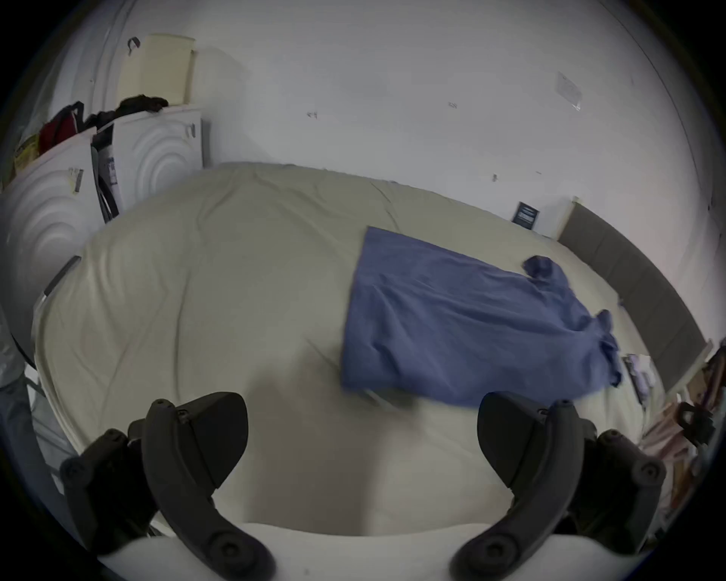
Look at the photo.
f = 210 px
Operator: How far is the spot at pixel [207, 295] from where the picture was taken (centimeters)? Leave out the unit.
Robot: 23.8
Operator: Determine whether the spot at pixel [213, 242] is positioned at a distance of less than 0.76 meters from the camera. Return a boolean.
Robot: True
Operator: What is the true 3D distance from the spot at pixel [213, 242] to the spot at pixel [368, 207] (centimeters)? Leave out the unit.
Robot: 36.9
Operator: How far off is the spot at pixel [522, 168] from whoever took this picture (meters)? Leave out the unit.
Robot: 0.794
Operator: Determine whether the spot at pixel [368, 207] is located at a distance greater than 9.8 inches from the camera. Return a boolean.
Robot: True
